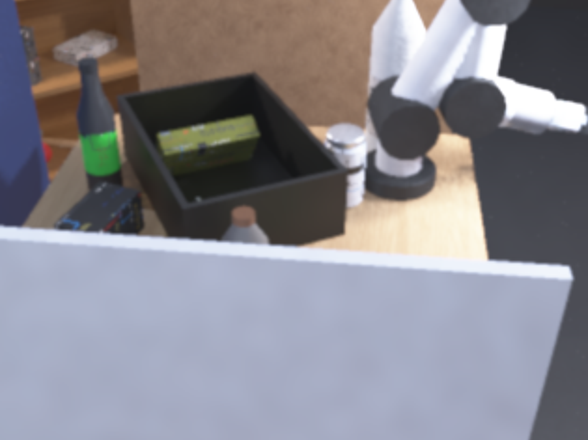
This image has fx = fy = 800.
<question>How far does the point at <77, 224> lie from the point of view of this shot?</question>
<answer>About 1.17 meters</answer>
<question>So how far away from us is the box @ <208, 146> in this picture?</question>
<answer>About 1.36 meters</answer>
<question>What distance separates the point at <504, 99> from the camera?</question>
<answer>About 1.26 meters</answer>
<question>How far from the camera would you say the bottle @ <98, 129> is?</question>
<answer>About 1.29 meters</answer>
<question>For this photo, is the point at <504, 373> or the point at <292, 120> closer to the camera?</question>
<answer>The point at <504, 373></answer>
<question>distance from camera to the point at <271, 159>?</question>
<answer>About 1.46 meters</answer>
<question>How far back from the lens is the point at <208, 66>?</question>
<answer>About 1.89 meters</answer>
